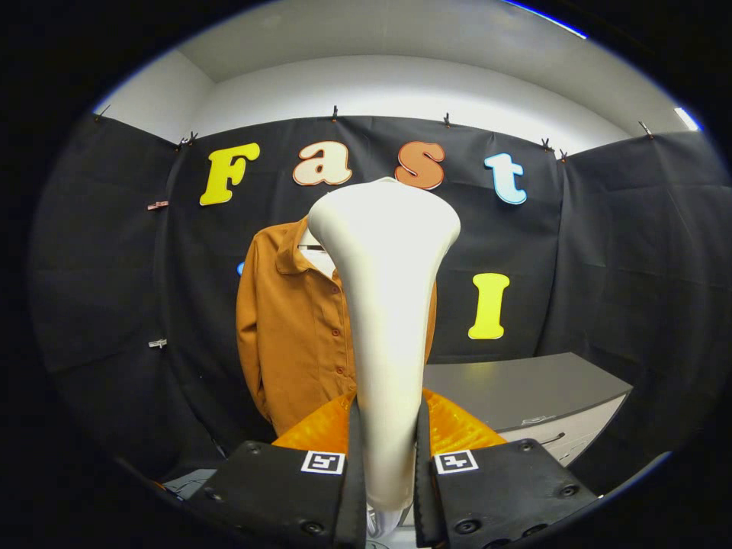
Q: How much distance separates the camera from the grey cabinet at (531, 389) (cm)?
A: Close to 41.7 centimetres.
Q: How much distance separates the camera from the brown button-up shirt at (295, 335) (cm)?
A: Close to 51.7 centimetres.
Q: How much distance separates the camera from the white garment steamer at (386, 305) (cm)?
A: Close to 11.3 centimetres.
Q: How much distance separates the camera from the spot at pixel (513, 165) (cm)?
A: Close to 90.8 centimetres.
